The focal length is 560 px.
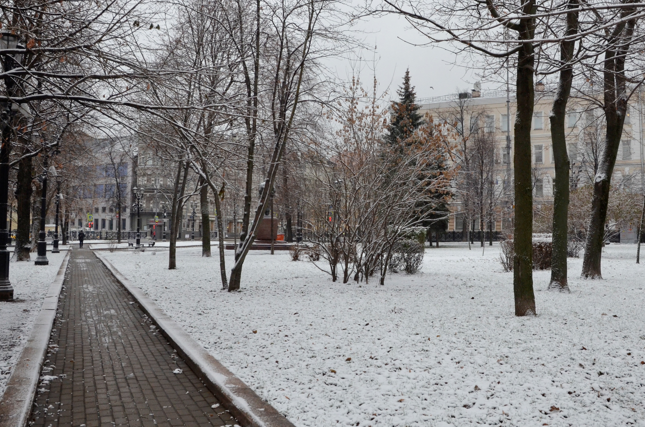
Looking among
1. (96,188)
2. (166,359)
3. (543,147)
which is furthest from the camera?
(96,188)

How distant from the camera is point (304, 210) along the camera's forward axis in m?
16.4

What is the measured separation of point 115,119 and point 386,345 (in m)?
4.72

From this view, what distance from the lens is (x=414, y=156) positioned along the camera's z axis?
13.2 metres

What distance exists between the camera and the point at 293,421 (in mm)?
4679

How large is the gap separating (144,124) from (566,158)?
8.87m

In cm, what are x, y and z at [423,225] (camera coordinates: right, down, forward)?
(333, 39, 1832)

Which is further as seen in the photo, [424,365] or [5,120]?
[5,120]

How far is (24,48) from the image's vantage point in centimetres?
976

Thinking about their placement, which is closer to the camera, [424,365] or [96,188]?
[424,365]

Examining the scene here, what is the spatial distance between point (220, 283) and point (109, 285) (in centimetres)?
363

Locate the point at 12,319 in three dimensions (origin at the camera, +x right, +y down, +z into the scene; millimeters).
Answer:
(-5092, 1739, 9906)

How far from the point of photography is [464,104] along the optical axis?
47.6m

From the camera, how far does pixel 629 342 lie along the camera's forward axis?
22.1ft

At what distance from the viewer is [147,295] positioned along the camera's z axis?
42.5 ft

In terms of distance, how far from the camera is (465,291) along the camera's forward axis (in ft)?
39.8

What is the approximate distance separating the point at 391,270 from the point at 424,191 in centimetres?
351

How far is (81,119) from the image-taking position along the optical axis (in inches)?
314

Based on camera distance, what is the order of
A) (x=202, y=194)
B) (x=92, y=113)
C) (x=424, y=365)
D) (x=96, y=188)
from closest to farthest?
(x=424, y=365), (x=92, y=113), (x=202, y=194), (x=96, y=188)

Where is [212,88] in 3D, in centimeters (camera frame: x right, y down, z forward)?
(-157, -181, 821)

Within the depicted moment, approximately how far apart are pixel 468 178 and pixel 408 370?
35250 millimetres

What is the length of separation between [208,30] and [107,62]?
13.6 m

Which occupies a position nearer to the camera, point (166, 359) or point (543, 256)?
point (166, 359)
